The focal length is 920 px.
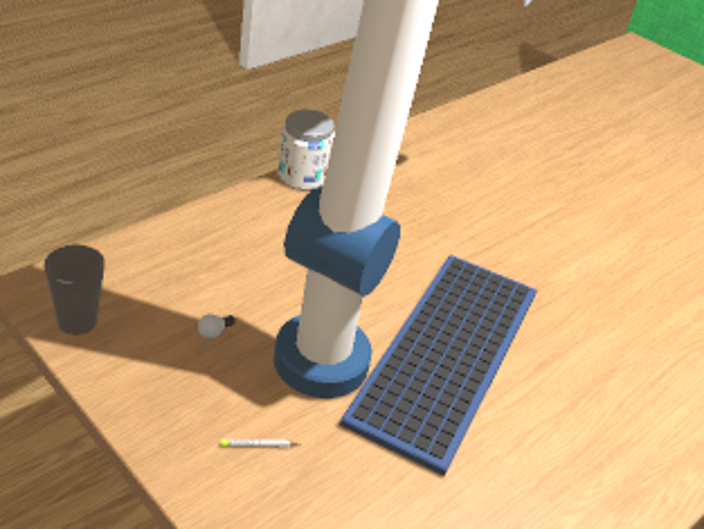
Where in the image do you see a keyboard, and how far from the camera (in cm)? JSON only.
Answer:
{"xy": [439, 365], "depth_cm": 114.4}

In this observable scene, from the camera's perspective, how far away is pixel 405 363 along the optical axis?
3.733ft

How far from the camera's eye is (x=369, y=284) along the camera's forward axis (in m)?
1.005

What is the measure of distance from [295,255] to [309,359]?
0.495ft

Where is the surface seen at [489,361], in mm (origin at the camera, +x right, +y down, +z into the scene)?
(169, 119, 1163)

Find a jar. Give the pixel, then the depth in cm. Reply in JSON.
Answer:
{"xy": [304, 149], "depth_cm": 135.9}

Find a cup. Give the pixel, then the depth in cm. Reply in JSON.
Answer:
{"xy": [75, 298], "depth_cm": 106.4}

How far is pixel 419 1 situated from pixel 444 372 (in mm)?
482

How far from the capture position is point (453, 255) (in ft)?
4.405

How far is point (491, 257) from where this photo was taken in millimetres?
1352

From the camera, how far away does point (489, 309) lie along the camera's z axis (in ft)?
4.067

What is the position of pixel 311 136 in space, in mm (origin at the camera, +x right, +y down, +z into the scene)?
(-60, -190, 1347)

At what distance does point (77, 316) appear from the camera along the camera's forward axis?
1.088 m

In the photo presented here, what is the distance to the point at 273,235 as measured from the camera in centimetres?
131.7

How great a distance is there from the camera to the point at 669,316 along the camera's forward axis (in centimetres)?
130.9
